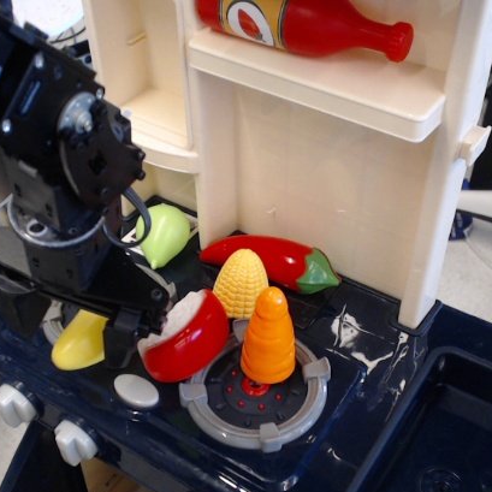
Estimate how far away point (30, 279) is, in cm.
36.4
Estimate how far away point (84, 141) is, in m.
0.261
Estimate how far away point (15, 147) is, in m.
0.234
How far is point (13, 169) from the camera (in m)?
0.287
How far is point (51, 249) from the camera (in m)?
0.305
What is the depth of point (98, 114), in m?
0.259
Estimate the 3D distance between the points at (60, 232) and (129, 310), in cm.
6.5
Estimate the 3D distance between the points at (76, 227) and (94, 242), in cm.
2.5
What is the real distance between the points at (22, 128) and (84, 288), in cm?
12.2
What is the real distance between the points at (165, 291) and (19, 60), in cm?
15.1
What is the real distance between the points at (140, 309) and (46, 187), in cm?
9.1
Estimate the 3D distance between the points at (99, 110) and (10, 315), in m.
0.161
